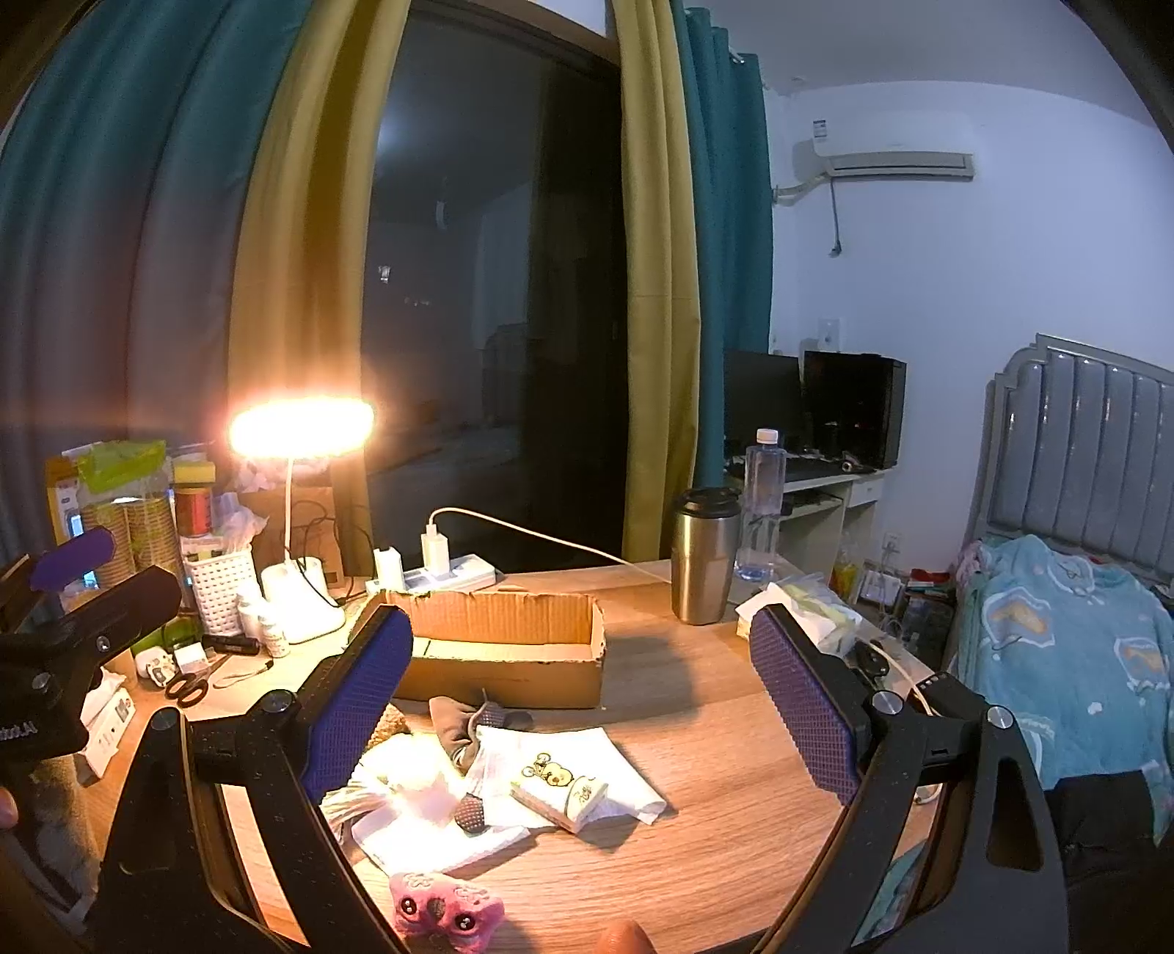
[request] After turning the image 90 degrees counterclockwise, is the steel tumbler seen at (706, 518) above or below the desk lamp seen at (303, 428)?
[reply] Above.
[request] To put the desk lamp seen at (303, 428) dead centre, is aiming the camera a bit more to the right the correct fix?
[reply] No.
